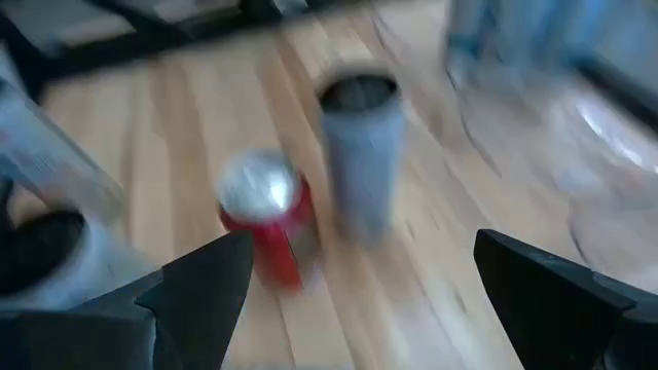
- the grey can at (360, 154) width: 51 millimetres
- the red can at (265, 216) range from camera: 209 millimetres
